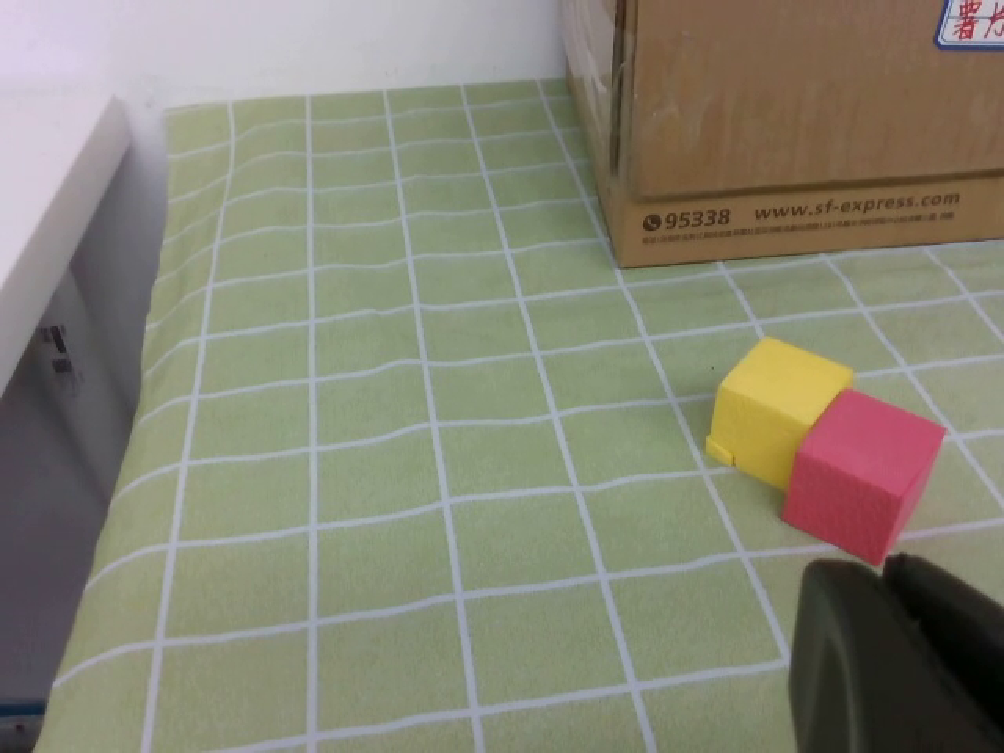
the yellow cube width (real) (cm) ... 3.3
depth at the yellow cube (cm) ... 32.8
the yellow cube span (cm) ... 4.8
